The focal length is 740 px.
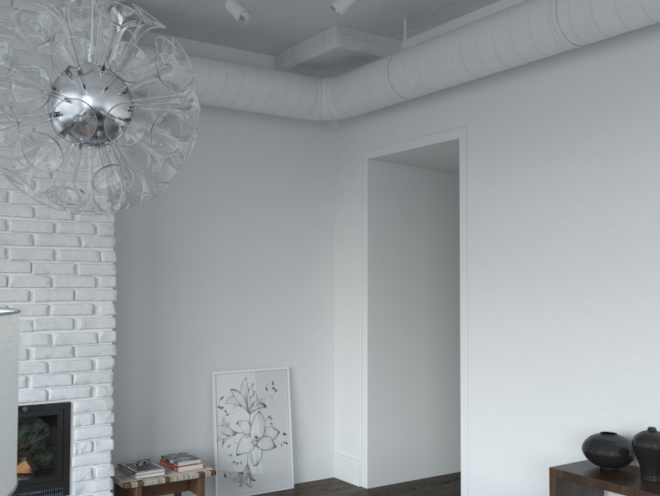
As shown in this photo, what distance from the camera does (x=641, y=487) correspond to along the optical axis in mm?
3307

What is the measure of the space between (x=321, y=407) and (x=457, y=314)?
1343mm

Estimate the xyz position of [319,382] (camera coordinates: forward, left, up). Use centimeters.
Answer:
(572, 8, -104)

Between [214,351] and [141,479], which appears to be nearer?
[141,479]

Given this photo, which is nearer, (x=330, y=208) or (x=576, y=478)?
(x=576, y=478)

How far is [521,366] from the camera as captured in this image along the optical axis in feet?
14.2

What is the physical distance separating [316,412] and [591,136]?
2926mm

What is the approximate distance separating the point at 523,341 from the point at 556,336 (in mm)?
229

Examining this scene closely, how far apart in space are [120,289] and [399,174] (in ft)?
7.50

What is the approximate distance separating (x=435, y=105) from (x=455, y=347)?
2.06 meters

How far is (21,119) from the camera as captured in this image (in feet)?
5.47

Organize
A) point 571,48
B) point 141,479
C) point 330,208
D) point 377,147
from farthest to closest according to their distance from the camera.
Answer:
1. point 330,208
2. point 377,147
3. point 141,479
4. point 571,48

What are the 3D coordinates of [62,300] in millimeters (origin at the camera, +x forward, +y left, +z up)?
(4031, 1484, -289)

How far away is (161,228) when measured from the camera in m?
5.02

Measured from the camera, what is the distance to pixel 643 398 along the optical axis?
12.2ft

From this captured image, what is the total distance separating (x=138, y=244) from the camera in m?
4.92

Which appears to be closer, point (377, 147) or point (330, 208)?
point (377, 147)

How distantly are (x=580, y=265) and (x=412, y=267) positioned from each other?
189 centimetres

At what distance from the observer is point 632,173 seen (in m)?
3.81

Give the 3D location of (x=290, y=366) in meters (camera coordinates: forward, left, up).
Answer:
(5.58, 0.30, -0.89)

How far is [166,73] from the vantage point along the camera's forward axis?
5.78ft

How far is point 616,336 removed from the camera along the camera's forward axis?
3850mm

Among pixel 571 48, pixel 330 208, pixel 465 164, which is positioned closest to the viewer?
pixel 571 48
